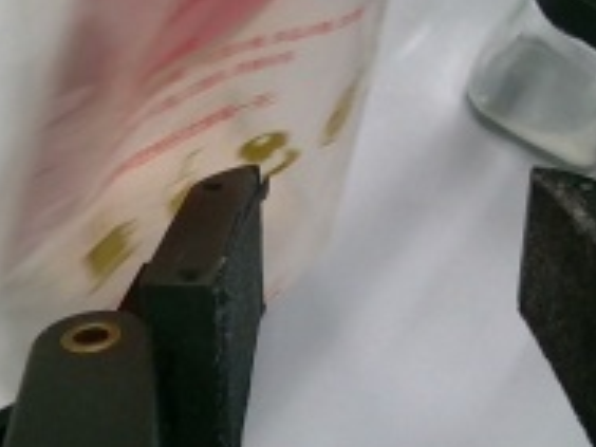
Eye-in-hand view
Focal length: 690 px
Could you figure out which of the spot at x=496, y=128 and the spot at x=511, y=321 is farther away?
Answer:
spot at x=496, y=128
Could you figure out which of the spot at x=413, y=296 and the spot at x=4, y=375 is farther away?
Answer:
spot at x=413, y=296
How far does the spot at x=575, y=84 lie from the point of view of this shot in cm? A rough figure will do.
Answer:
28
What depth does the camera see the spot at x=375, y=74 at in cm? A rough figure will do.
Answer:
32
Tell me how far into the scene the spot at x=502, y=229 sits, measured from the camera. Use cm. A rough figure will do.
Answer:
29
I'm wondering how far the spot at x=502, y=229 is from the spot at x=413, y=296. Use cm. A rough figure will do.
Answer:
6
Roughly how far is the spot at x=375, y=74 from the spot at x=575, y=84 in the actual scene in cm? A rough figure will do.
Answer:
9
